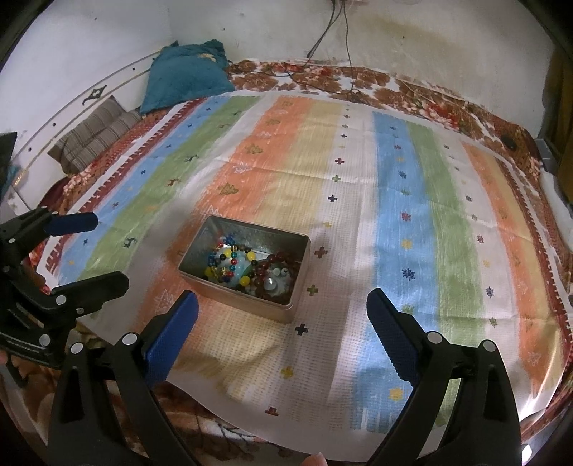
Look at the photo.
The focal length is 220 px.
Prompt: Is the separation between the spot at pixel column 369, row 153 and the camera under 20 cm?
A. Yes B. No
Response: B

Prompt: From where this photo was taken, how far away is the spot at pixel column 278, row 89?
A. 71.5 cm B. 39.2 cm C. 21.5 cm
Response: A

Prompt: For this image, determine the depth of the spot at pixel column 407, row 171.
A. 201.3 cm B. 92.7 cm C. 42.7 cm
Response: C

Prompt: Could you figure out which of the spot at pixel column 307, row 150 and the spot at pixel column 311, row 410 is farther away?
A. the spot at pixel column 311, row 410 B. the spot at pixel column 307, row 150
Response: B

